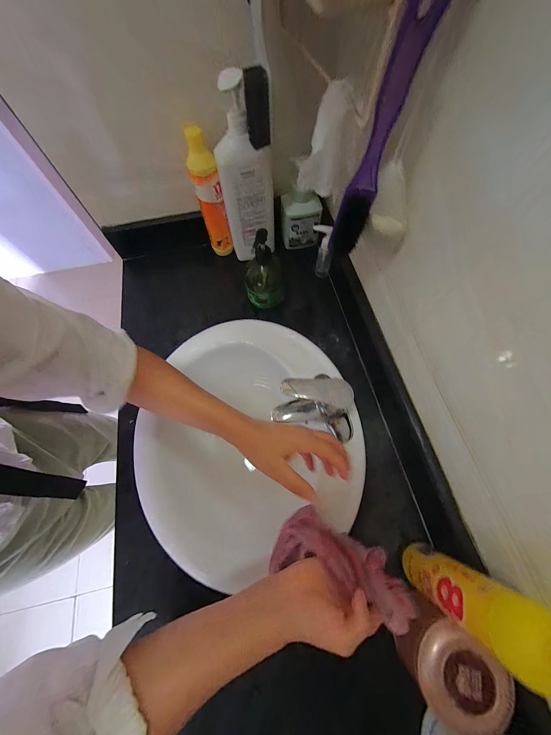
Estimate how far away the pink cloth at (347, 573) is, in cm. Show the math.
Edges: (275, 542), (415, 613)
Real span ≈ 20.6 cm
Span in pixels = sqrt((415 - 275)^2 + (613 - 542)^2) = 157 px
Focal length ≈ 240 px
Depth = focal length * real span / span in pixels = 240 * 20.6 / 157 = 31.5 cm
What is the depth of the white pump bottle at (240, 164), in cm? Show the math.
Edges: (233, 67), (271, 251)
Real span ≈ 36.7 cm
Span in pixels = sqrt((271 - 233)^2 + (251 - 67)^2) = 188 px
Depth = focal length * real span / span in pixels = 240 * 36.7 / 188 = 46.9 cm
